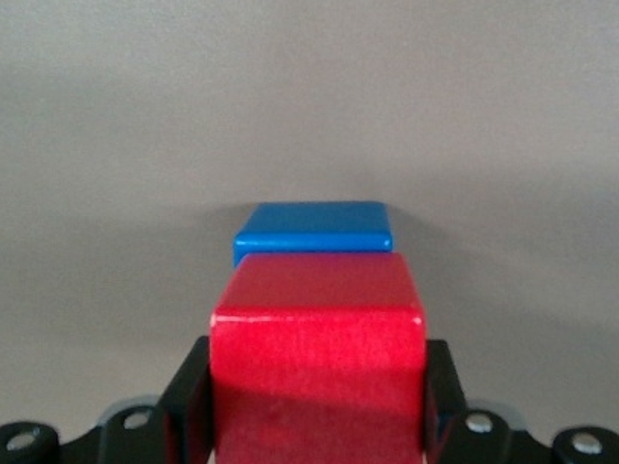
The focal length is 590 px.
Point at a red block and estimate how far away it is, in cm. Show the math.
Position in the image: (317, 333)
Edge pixels: (212, 381), (422, 377)
Apparent size = √((422 − 212)² + (381 − 377)²) = 210 px
Real size ≈ 4.9 cm
Distance from the camera = focal length × real size ÷ apparent size = 590 × 4.9 ÷ 210 = 13.8 cm
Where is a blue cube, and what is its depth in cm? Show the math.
Position in the image: (323, 224)
Edge pixels: (236, 235), (388, 222)
Apparent size = √((388 − 236)² + (235 − 222)²) = 153 px
Real size ≈ 5.1 cm
Distance from the camera = focal length × real size ÷ apparent size = 590 × 5.1 ÷ 153 = 19.7 cm
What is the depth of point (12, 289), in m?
0.232
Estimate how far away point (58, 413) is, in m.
0.239
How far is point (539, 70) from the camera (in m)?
0.224
